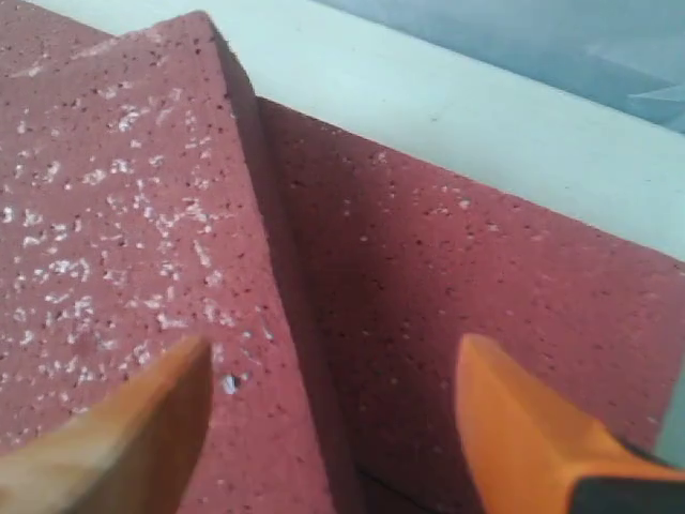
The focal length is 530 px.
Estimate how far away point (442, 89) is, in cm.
28.0
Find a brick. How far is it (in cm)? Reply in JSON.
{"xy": [422, 256], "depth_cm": 20.9}
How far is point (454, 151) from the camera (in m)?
0.269
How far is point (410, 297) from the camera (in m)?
0.205
